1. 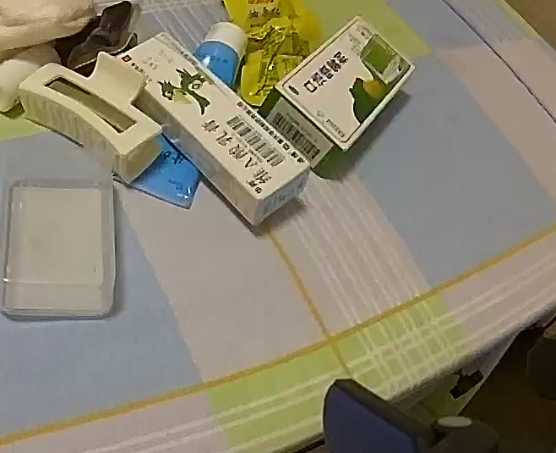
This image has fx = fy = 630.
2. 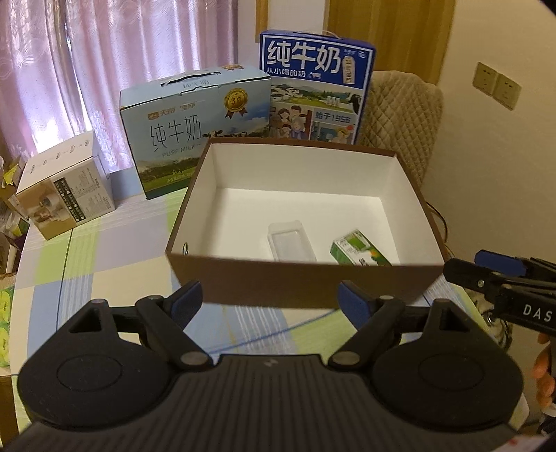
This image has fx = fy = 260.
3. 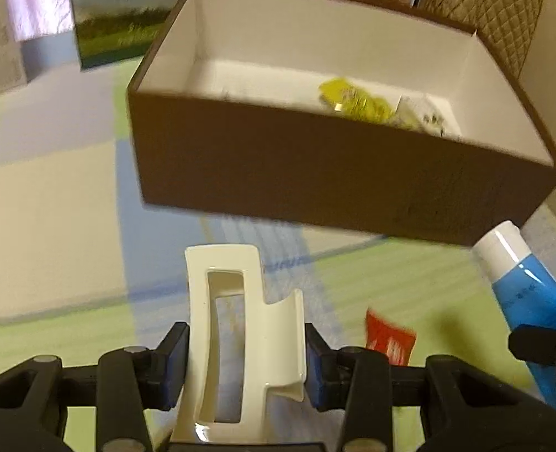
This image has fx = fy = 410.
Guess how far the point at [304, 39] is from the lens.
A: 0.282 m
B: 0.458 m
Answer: B
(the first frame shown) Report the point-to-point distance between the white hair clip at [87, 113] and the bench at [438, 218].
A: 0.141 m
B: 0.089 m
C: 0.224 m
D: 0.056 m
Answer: C
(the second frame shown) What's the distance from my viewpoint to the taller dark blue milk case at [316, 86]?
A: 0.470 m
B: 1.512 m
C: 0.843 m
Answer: A
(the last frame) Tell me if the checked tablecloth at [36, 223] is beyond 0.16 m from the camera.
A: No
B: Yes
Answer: B
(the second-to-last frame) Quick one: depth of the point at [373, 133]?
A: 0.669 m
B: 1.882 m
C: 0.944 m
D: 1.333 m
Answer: A
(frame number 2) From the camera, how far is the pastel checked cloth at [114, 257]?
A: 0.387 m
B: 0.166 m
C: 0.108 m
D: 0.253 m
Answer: A
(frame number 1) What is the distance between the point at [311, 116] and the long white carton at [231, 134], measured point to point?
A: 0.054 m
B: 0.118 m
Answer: A
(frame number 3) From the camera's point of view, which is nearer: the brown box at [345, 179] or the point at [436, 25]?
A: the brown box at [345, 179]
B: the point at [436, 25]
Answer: A
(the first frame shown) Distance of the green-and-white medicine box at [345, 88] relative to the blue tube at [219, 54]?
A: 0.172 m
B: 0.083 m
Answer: B
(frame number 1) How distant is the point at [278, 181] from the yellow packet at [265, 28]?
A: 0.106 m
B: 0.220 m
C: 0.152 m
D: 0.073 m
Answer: C
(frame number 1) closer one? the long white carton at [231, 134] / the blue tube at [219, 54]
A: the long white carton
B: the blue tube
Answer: A
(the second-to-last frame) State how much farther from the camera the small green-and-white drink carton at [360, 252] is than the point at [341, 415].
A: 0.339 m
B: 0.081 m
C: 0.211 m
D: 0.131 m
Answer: A
